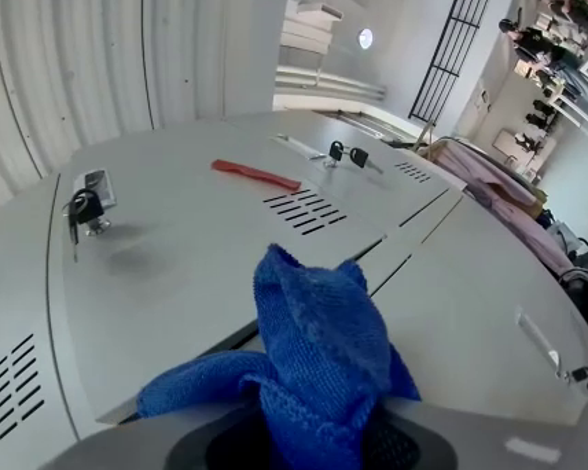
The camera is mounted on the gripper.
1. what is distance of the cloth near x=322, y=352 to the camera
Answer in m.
Looks like 0.064 meters.
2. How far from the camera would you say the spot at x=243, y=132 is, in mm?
Approximately 358 millimeters.
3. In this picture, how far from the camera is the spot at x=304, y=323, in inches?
Depth: 2.6 inches.
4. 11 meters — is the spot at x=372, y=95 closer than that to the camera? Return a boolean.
True
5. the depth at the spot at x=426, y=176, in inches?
14.8 inches from the camera.
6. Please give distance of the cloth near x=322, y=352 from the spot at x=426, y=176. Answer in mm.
Approximately 434 millimeters.
